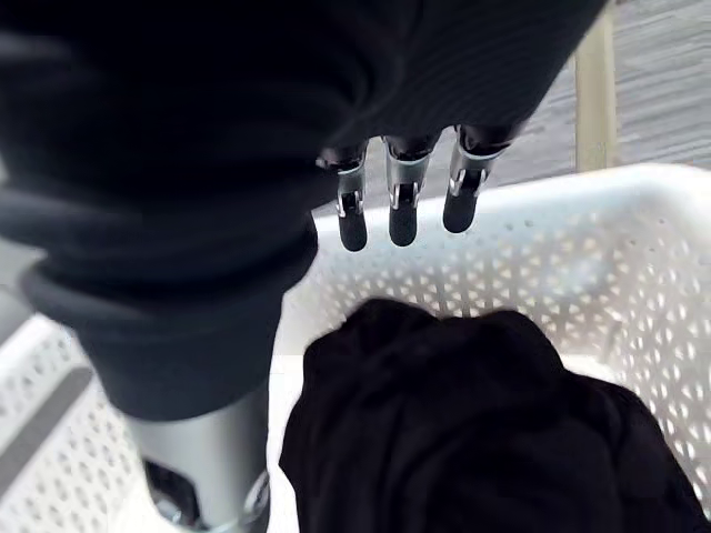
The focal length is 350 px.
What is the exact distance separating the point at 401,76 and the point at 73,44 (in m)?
0.04

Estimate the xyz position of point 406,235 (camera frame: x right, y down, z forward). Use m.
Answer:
(0.036, -0.025, 0.185)

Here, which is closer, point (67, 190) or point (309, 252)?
point (67, 190)

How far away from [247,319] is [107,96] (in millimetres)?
37

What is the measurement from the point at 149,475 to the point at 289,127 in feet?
0.24

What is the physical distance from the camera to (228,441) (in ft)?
0.23

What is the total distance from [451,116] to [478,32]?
0.069ft

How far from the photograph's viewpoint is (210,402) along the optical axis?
0.220 ft

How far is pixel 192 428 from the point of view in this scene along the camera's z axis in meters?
0.07

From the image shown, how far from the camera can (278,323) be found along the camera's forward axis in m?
0.07

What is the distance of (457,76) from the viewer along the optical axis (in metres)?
0.06

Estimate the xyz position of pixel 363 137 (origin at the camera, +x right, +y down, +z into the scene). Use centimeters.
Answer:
(0.5, -3.2, 7.6)

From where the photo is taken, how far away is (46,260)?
0.173ft

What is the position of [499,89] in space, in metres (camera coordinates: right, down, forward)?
(0.032, -0.038, 0.070)

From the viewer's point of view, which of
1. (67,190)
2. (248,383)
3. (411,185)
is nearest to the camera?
(67,190)

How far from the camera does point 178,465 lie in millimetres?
68

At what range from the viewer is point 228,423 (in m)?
0.07

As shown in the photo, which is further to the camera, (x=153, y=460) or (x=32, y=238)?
(x=153, y=460)

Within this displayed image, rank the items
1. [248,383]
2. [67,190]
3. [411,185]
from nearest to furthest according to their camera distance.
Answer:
[67,190] < [248,383] < [411,185]

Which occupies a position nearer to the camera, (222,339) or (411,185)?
(222,339)

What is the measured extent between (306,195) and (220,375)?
0.04 meters

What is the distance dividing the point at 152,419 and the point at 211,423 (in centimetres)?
1.2

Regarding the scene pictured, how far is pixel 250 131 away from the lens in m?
0.05
